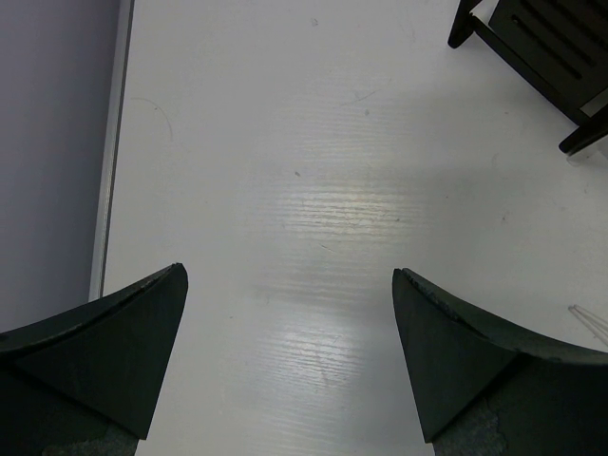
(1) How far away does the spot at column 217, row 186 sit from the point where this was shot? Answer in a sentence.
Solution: I'd say 28.2 cm.
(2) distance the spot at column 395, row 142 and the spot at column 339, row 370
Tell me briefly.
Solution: Close to 16.1 cm.
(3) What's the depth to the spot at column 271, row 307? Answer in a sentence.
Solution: It's 26.6 cm away.
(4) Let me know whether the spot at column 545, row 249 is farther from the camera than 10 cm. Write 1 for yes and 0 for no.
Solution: 1
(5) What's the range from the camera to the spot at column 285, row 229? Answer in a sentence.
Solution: It's 26.8 cm away.
